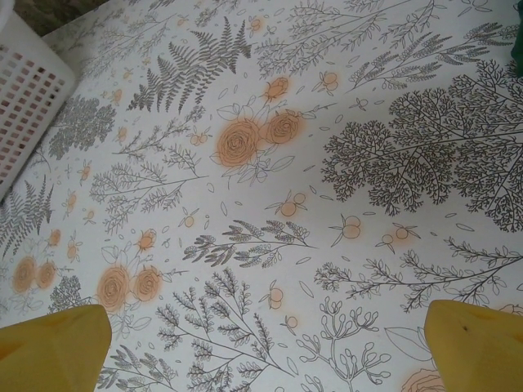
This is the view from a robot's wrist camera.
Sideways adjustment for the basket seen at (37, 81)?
0.272 metres to the left
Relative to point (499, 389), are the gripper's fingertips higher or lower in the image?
higher
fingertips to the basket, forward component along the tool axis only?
0.335 metres
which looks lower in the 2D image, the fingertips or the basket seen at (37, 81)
the fingertips
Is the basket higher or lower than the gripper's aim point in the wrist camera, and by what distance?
0.036 metres up
